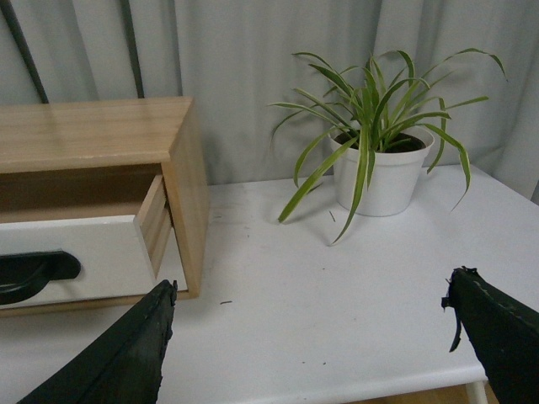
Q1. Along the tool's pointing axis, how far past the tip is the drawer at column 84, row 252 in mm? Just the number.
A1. 135

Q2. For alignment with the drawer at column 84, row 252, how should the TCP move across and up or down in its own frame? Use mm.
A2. 156 to the left; 96 down

